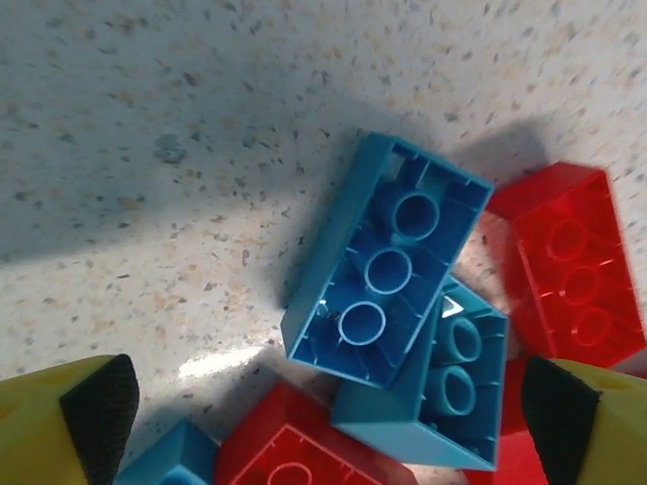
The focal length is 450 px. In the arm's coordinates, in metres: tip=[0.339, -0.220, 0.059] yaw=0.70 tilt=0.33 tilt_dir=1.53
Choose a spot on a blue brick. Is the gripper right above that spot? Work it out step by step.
Blue brick: pixel (177, 463)
Going straight down, the gripper lands at: (306, 321)
Gap right in the picture ~ -0.038 m
Gap up in the picture ~ -0.042 m
Picture right, in the arm's axes = (cos(yaw), sin(yaw)) = (cos(0.70), sin(0.70)) = (0.765, 0.644)
Picture up, in the arm's axes = (-sin(yaw), cos(yaw)) = (-0.644, 0.765)
Move = gap right * picture right + gap up * picture up = -0.038 * (0.765, 0.644) + (-0.042) * (-0.644, 0.765) = (-0.002, -0.057) m
Target = tip + move = (0.339, -0.220) + (-0.002, -0.057) = (0.337, -0.277) m
Length of the move = sqrt((-0.002)**2 + (-0.057)**2) = 0.057 m
Lined up (within 0.02 m)? 0.057 >= 0.02, so no
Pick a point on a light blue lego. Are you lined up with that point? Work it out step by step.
Light blue lego: pixel (406, 210)
Going straight down, the gripper lands at: (306, 321)
Gap right in the picture ~ 0.027 m
Gap up in the picture ~ 0.029 m
Picture right, in the arm's axes = (cos(yaw), sin(yaw)) = (cos(0.70), sin(0.70)) = (0.765, 0.644)
Picture up, in the arm's axes = (-sin(yaw), cos(yaw)) = (-0.644, 0.765)
Move = gap right * picture right + gap up * picture up = 0.027 * (0.765, 0.644) + 0.029 * (-0.644, 0.765) = (0.002, 0.040) m
Target = tip + move = (0.339, -0.220) + (0.002, 0.040) = (0.341, -0.180) m
Length of the move = sqrt(0.002**2 + 0.040**2) = 0.040 m
Lined up (within 0.02 m)? 0.040 >= 0.02, so no
